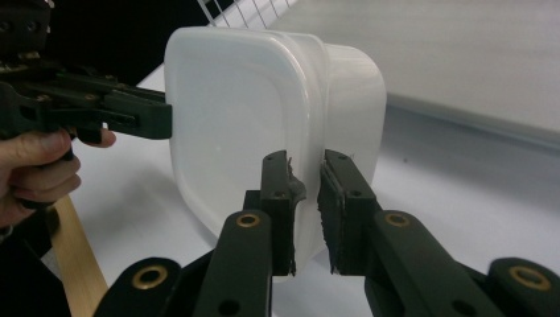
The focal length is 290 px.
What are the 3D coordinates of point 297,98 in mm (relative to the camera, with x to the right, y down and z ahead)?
(6, -21, 100)

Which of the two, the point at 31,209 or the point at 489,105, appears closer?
the point at 489,105

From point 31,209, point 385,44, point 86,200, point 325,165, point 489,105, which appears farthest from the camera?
point 86,200

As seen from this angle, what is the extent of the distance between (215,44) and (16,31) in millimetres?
144

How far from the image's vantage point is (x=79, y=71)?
0.209 metres

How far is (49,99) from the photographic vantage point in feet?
0.526

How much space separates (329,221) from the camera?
0.087m

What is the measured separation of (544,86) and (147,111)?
0.249 meters

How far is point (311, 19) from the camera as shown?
0.353 m

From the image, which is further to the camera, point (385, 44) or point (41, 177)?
point (385, 44)

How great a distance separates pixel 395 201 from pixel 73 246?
0.343 m

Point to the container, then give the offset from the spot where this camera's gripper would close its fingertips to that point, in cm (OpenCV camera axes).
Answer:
[231, 119], offset (-3.5, -2.8, 4.7)

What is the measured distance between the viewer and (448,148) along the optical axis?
19.7cm

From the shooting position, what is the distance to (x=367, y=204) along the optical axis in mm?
75

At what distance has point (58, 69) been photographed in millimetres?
200

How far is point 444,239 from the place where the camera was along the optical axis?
0.165m

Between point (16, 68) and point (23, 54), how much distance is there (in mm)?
19

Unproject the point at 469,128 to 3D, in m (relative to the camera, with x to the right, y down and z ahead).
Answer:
(0.133, -0.020, 0.199)
